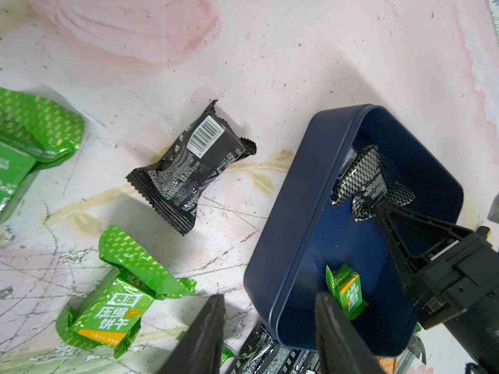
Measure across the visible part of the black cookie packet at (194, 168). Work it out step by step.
Real size: about 7.2 cm
Edge pixels: (154, 207), (234, 132)
Size in pixels = sqrt((234 - 154)^2 + (207 - 132)^2) = 110 px
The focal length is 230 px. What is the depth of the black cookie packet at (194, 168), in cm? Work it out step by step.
Depth = focal length * real size / size in pixels = 230 * 7.2 / 110 = 15.1 cm
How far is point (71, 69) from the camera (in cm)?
13.5
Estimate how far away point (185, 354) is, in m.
0.065
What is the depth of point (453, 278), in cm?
15.5
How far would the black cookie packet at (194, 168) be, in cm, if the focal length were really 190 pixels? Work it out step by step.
Depth = focal length * real size / size in pixels = 190 * 7.2 / 110 = 12.4 cm
